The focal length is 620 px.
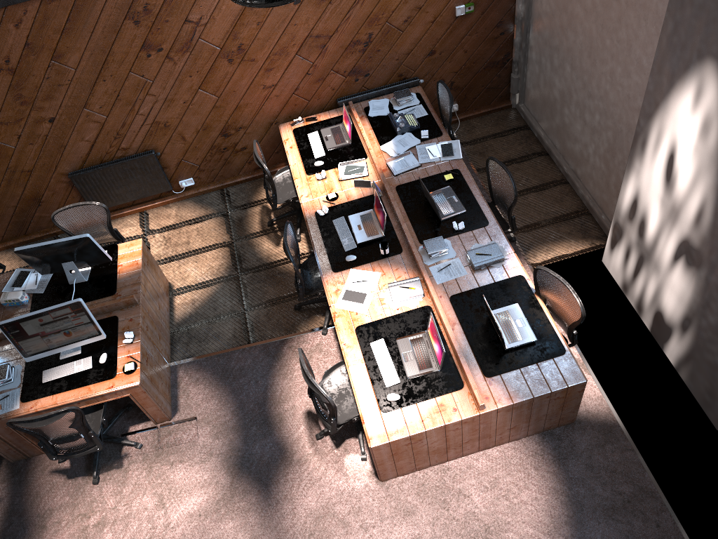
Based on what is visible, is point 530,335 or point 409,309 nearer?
point 530,335

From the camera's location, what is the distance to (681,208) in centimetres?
459

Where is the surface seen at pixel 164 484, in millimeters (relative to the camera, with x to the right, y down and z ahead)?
(-1713, 1892, 5473)

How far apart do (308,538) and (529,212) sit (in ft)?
13.3

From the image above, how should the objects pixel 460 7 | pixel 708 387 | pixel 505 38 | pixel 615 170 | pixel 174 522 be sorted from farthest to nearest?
pixel 505 38, pixel 460 7, pixel 615 170, pixel 174 522, pixel 708 387

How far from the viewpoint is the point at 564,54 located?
6.41m

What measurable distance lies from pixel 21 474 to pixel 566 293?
5120mm

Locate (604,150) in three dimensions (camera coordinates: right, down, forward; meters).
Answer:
(2.43, -1.18, 6.16)

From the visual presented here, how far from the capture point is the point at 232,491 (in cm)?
534

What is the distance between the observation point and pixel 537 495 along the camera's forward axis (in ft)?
16.3

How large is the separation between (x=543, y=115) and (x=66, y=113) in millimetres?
5340

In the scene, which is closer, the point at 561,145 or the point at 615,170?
the point at 615,170

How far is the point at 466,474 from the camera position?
5159 mm

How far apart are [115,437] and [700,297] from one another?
16.7 feet

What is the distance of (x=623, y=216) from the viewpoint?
5475mm

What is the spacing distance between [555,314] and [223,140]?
4.32m

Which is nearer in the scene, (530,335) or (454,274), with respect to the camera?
(530,335)

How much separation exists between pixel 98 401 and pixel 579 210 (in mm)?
5170

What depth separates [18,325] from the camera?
5.23 metres

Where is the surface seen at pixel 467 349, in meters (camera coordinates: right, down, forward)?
(0.88, 0.65, 5.06)

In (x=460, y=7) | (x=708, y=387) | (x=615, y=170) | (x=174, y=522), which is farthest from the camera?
(x=460, y=7)

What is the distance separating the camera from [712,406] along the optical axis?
495 centimetres

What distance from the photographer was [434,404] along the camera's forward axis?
4792 millimetres
